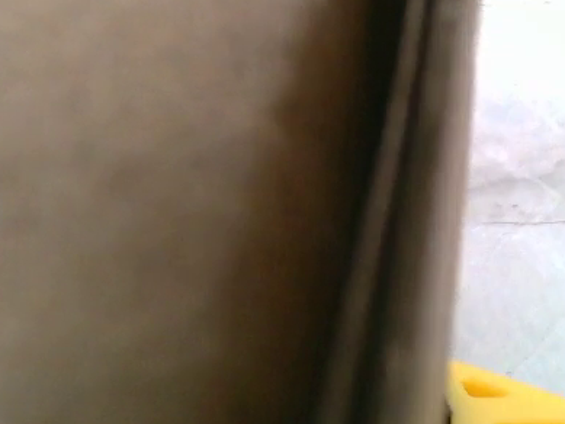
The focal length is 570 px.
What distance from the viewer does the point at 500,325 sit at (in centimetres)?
15.8

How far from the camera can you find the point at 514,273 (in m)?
0.161

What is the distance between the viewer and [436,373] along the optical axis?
81 mm

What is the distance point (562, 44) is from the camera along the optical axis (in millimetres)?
174

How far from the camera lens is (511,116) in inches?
6.76

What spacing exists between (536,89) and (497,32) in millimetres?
24

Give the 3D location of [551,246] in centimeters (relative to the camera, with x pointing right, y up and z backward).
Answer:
(7.9, -1.0, -16.1)

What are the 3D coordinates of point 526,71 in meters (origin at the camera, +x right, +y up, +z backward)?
(0.079, 0.045, -0.174)

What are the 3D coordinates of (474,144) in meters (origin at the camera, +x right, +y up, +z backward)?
(0.060, 0.021, -0.172)

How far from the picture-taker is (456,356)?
0.159 m

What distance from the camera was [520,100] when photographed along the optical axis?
17.2 cm

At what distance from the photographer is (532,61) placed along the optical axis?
0.175 meters

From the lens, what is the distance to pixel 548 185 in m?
0.165
